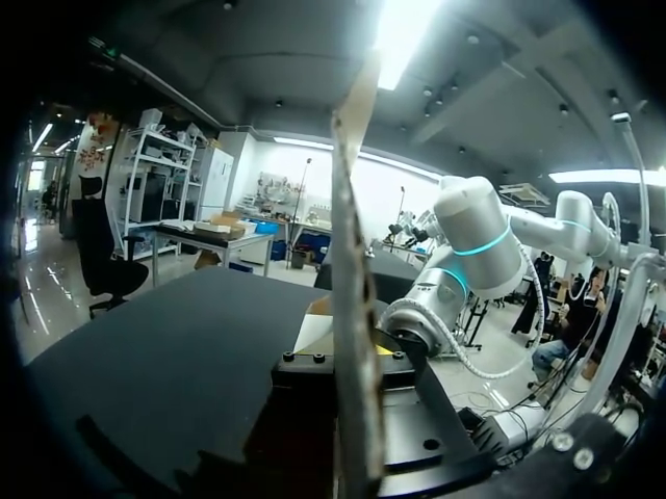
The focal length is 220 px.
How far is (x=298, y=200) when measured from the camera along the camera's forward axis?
14.794ft

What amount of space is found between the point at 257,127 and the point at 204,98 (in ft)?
5.232

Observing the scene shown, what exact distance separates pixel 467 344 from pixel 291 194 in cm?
431.8

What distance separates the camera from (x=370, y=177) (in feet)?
15.523

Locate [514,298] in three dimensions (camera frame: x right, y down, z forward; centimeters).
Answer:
(439.2, 106.7, 425.3)

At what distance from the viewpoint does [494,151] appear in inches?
131.53

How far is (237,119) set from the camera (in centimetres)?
354.7

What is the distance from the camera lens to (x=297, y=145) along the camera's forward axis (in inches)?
177.62

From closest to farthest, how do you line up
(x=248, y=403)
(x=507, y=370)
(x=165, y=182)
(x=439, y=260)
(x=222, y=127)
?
(x=248, y=403), (x=439, y=260), (x=507, y=370), (x=165, y=182), (x=222, y=127)

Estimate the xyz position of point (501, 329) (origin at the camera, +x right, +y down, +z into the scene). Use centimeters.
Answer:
(245.0, 111.3, 260.4)

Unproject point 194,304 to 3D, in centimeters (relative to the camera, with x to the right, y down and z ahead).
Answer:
(-35.9, 11.4, 43.4)

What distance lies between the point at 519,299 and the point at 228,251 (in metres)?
6.291

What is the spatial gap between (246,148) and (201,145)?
1.280 meters

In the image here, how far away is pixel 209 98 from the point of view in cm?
250.7

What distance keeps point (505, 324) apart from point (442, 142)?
3.858m

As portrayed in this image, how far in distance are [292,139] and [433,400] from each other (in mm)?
4916

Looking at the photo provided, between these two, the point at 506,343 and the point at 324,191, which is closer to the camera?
the point at 506,343

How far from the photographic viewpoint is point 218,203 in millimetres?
3653

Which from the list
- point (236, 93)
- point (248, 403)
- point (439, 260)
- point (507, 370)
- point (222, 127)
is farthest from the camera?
point (222, 127)

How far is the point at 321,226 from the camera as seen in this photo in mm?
4505

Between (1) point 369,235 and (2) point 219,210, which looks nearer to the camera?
(2) point 219,210

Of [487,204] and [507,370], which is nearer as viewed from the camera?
[487,204]

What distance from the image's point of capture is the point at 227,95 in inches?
110.49
